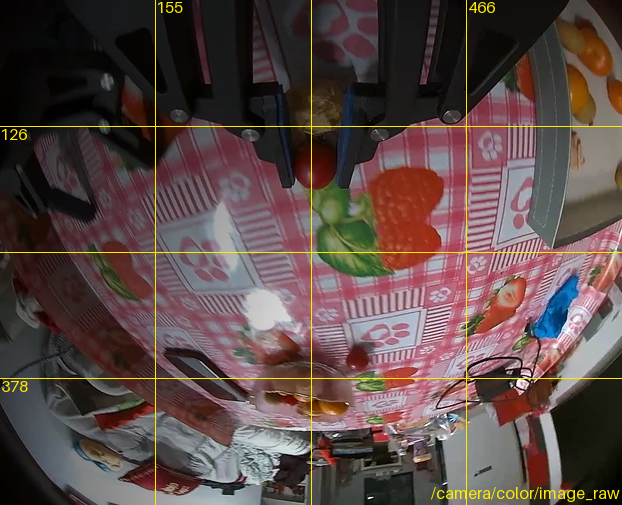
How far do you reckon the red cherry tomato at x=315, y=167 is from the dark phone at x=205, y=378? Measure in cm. I get 33.9 cm.
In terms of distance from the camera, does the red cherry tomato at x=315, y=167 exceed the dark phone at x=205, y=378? No
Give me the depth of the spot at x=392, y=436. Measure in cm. It's 68.7 cm away.
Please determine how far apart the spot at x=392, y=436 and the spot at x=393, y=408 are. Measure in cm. My estimate is 59.4 cm.
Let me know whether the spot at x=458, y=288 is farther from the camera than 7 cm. Yes
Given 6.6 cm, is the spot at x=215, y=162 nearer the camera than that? No
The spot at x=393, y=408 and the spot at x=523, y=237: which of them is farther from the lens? The spot at x=393, y=408 is the more distant one.
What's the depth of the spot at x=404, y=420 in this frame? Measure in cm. Looks like 40.9 cm.
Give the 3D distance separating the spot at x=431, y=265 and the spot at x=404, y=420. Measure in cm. Somewhere around 48.6 cm.
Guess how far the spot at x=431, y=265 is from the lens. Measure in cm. 15.9 cm or so.
